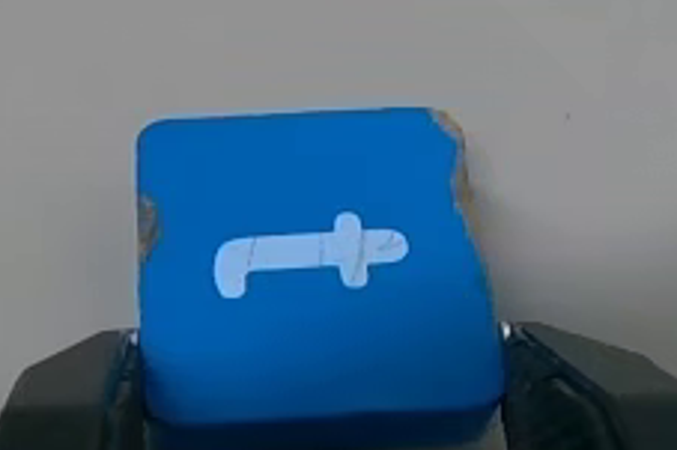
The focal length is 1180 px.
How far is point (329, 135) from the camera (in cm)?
10.5
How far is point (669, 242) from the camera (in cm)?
11.3
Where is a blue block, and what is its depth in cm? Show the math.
Location: (314, 281)
Edge pixels: (141, 291), (483, 272)
Apparent size = sqrt((483 - 141)^2 + (291 - 272)^2) = 343 px
Physical size: about 2.9 cm
Distance = focal length * physical size / apparent size = 1180 * 2.9 / 343 = 10.0 cm
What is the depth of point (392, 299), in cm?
9.7
